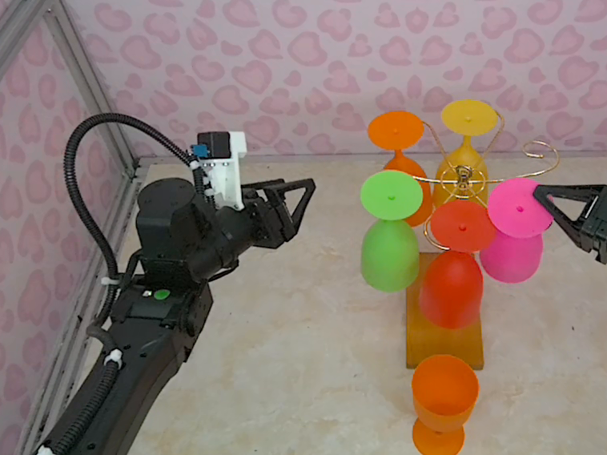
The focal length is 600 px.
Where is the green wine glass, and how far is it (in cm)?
(387, 243), 77.1 cm
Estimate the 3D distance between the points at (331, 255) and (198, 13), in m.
0.474
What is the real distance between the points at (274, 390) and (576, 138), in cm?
77.8
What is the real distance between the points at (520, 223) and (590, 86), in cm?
58.8
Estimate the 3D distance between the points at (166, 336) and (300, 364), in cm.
41.8
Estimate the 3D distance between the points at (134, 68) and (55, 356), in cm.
52.0
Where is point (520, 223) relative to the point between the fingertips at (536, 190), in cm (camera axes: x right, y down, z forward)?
-2.2, 3.8, -1.7
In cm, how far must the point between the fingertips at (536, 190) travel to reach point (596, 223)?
9.7
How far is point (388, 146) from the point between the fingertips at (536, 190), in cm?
22.0
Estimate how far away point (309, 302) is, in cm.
101.8
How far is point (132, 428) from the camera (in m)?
0.500
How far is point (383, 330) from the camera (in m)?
0.984
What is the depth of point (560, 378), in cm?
93.1
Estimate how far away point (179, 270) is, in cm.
60.8
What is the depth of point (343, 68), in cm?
110.2
